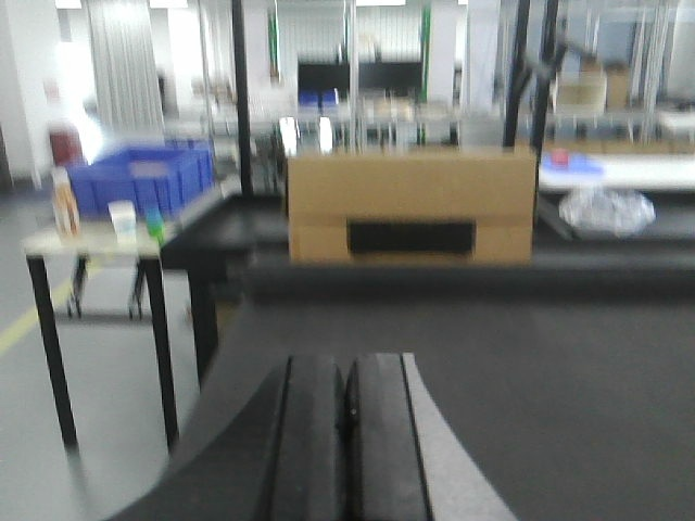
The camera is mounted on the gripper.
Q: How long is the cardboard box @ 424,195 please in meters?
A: It's 0.45 m long.
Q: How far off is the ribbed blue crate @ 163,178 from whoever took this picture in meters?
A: About 1.53 m from the camera.
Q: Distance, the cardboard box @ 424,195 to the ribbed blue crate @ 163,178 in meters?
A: I'd say 0.85 m.
